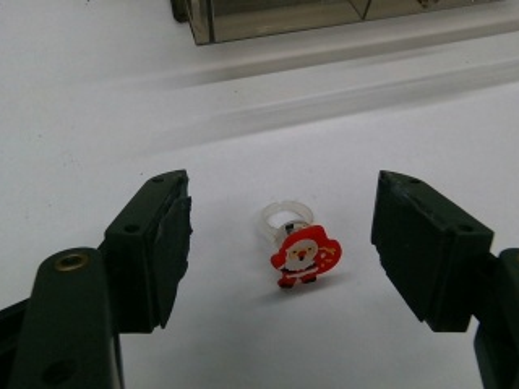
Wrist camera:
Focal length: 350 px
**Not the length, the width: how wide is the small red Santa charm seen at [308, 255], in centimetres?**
2.3

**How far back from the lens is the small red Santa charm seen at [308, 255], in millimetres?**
118

